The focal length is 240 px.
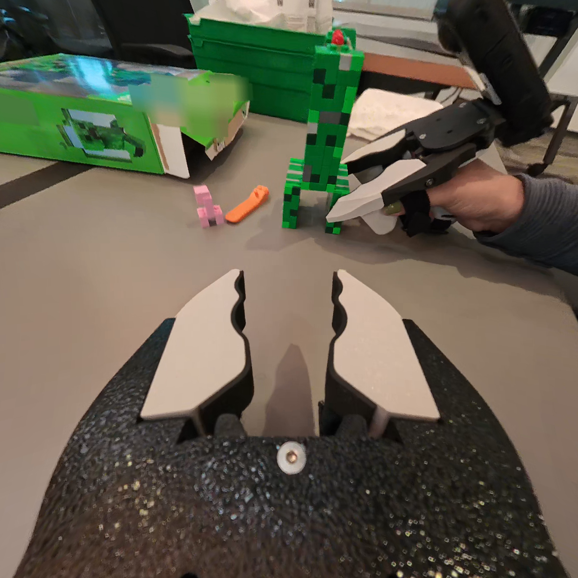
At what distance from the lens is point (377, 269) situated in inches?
9.53

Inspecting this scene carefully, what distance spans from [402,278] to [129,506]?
24.3cm

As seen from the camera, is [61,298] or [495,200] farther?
[495,200]

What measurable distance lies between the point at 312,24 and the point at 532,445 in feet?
2.219

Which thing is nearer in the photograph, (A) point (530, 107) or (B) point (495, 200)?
(A) point (530, 107)

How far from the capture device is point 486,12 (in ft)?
0.485

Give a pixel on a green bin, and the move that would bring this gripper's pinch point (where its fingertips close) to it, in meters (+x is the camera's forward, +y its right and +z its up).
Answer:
(256, 62), offset (0.303, -0.060, 0.408)

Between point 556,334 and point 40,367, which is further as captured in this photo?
point 556,334

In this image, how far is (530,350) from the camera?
0.638 ft

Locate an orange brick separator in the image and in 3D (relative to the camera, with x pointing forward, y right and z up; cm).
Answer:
(247,205), at (28.6, -4.9, 9.9)

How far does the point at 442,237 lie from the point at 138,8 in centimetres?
133.4

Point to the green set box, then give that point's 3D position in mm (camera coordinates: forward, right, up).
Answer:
(94, 125), at (284, -228, 192)

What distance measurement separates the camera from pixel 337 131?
19.3cm

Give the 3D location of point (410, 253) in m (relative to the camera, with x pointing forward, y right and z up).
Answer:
(0.261, 0.131, 0.039)

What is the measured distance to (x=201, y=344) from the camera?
0.263 feet

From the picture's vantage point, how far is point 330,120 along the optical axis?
188 mm

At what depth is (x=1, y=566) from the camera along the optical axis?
0.341 feet

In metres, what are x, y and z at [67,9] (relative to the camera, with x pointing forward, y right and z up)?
(2.201, -2.012, 2.539)

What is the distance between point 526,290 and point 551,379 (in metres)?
0.096

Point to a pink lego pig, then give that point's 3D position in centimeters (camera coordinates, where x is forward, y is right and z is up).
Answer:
(208, 206), at (24.7, -8.2, 8.4)

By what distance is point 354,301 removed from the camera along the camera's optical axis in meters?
0.101

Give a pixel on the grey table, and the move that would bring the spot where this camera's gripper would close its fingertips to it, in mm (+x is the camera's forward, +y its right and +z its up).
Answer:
[94, 281], offset (61, -165, -3)
